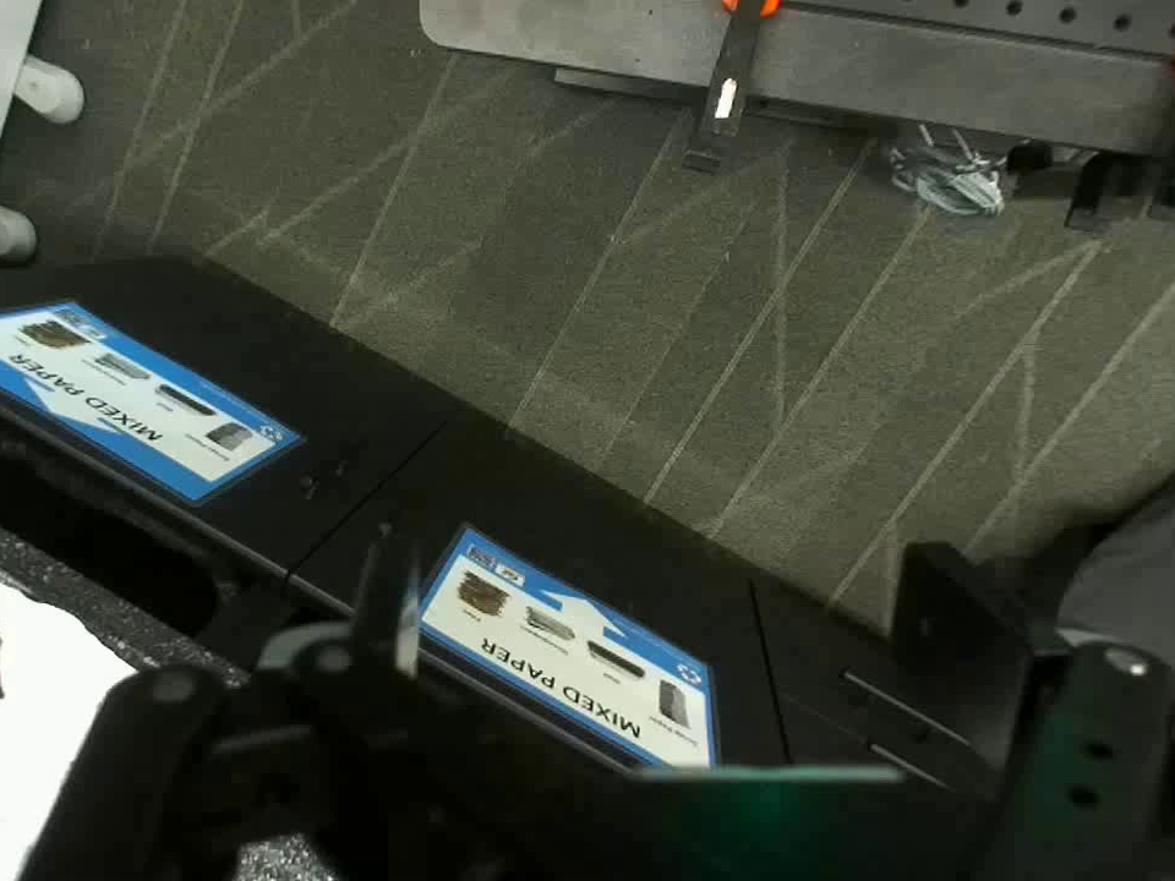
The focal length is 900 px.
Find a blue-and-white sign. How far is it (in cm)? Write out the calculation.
Location: (575, 656)
Edge pixels: (436, 576), (714, 736)
Apparent size = √((714 − 436)² + (736 − 576)²) = 321 px
Real size ≈ 27.8 cm
Depth = focal length × real size / apparent size = 900 × 27.8 / 321 = 77.9 cm
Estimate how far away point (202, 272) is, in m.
1.282
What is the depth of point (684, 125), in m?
1.192
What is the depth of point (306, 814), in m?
0.115
